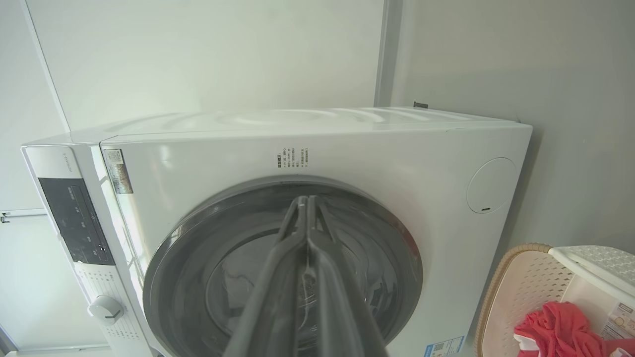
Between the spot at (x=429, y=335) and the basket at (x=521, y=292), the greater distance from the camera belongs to the spot at (x=429, y=335).
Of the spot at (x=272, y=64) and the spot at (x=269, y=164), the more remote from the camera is the spot at (x=272, y=64).
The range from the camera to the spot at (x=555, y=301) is 38.9 cm.
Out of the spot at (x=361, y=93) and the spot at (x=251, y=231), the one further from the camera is the spot at (x=361, y=93).
